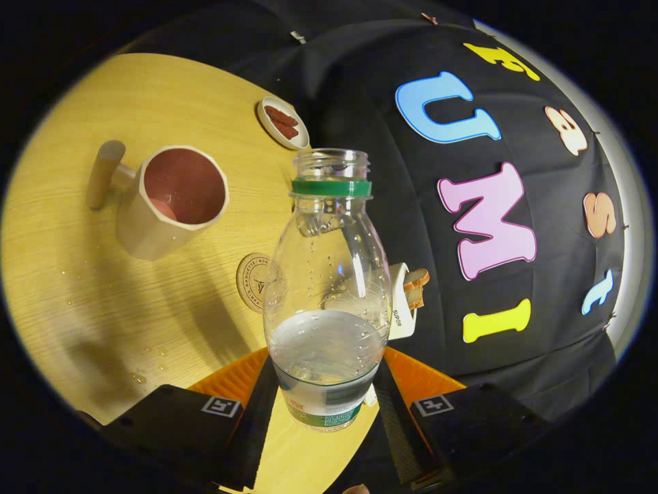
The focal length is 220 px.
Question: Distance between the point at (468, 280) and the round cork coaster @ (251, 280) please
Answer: 626 millimetres.

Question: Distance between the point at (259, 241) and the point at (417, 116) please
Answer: 630 millimetres.

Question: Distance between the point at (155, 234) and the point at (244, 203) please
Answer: 229 millimetres.

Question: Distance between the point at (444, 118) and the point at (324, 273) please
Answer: 729 millimetres.

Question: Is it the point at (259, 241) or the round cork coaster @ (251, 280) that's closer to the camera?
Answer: The round cork coaster @ (251, 280).

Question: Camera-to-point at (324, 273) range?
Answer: 86 millimetres.

